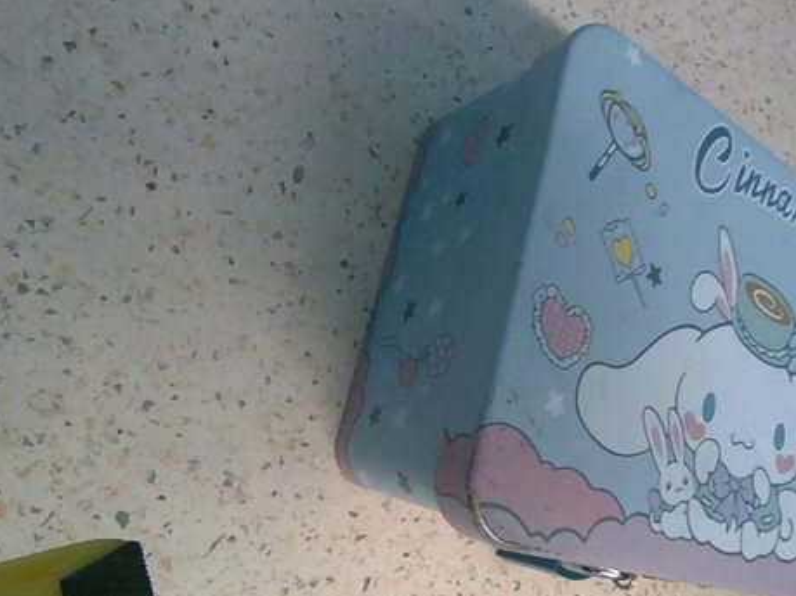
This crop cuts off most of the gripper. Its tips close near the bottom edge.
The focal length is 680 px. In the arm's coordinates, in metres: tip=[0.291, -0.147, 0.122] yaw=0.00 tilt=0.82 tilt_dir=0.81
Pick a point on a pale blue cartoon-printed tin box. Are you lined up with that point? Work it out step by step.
Pale blue cartoon-printed tin box: at (656, 314)
Going straight down, the gripper lands at: (233, 482)
Error right in the image ~ 0.081 m
Error up in the image ~ 0.045 m
Image right, in the arm's axes = (cos(yaw), sin(yaw)) = (cos(0.00), sin(0.00)) = (1.000, 0.000)
Image up, in the arm's axes = (-sin(yaw), cos(yaw)) = (0.000, 1.000)
Move = error right * image right + error up * image up = 0.081 * (1.000, 0.000) + 0.045 * (0.000, 1.000) = (0.081, 0.045) m
New position = tip + move = (0.291, -0.147) + (0.081, 0.045) = (0.372, -0.102) m
Distance to move = sqrt(0.081**2 + 0.045**2) = 0.093 m
Lined up (within 0.02 m)? 0.093 >= 0.02, so no
